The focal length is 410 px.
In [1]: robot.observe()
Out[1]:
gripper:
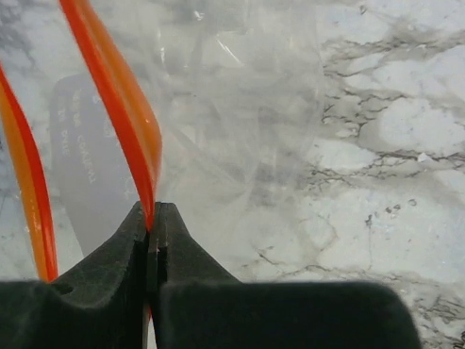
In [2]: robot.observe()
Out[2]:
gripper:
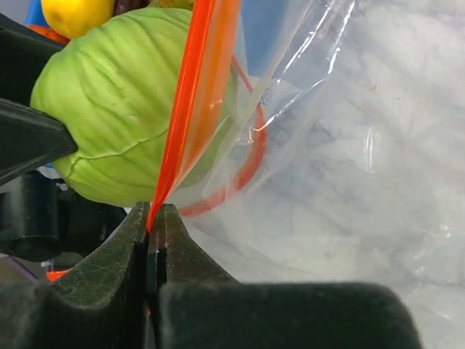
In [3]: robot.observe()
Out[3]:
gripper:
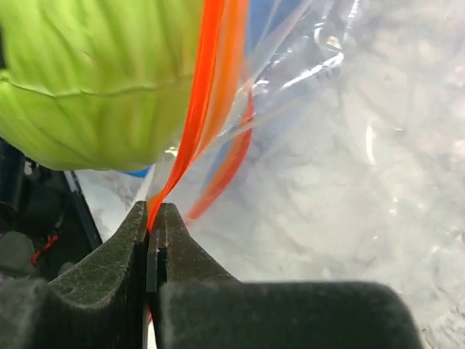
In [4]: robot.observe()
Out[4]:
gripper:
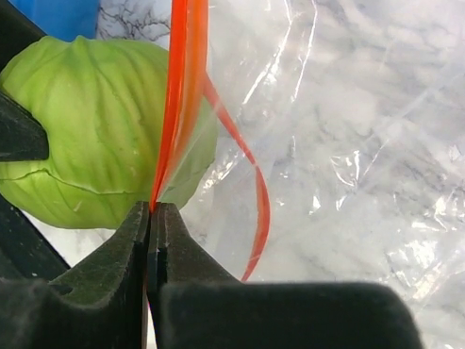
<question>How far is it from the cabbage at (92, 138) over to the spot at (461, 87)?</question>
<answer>About 0.250 metres</answer>
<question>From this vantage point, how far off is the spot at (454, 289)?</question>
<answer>About 0.294 metres</answer>
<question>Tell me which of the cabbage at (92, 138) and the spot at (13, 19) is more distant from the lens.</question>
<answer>The spot at (13, 19)</answer>
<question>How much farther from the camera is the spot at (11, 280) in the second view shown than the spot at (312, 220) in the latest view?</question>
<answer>0.274 metres</answer>
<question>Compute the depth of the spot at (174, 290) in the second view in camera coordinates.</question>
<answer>About 0.035 metres</answer>
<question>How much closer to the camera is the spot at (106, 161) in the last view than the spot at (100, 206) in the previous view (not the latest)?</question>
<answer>0.328 metres</answer>
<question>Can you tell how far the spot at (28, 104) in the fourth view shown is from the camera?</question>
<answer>About 0.137 metres</answer>
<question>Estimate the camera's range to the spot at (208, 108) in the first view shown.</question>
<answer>About 0.361 metres</answer>
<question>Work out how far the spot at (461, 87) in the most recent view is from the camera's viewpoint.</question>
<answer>About 0.286 metres</answer>
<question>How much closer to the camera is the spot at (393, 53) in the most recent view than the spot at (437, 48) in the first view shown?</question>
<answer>0.062 metres</answer>
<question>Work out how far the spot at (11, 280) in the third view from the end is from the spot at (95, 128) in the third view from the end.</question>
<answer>About 0.546 metres</answer>
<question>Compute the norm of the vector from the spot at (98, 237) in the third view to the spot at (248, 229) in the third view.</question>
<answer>About 0.182 metres</answer>
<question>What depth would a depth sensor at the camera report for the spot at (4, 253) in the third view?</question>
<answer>About 0.494 metres</answer>
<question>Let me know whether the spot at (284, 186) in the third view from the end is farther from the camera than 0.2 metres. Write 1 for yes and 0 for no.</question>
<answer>1</answer>
